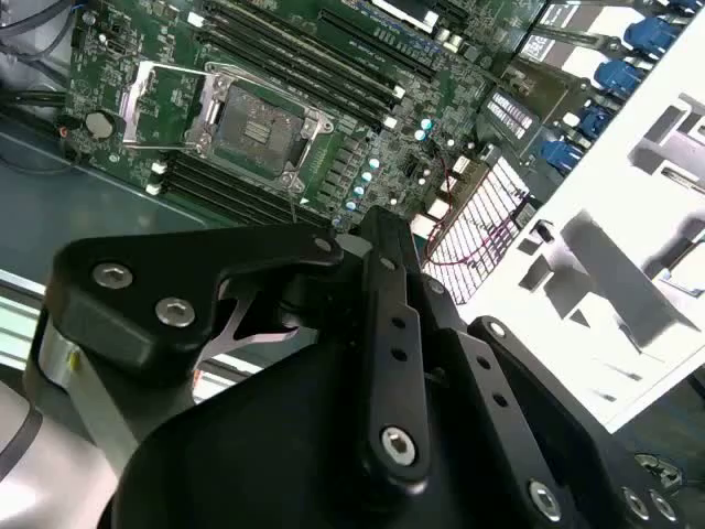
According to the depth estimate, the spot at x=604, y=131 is 18.4 centimeters from the camera.
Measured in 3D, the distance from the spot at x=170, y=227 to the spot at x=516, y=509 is 34.2 centimeters.
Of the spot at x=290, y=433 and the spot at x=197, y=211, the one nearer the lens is the spot at x=290, y=433.
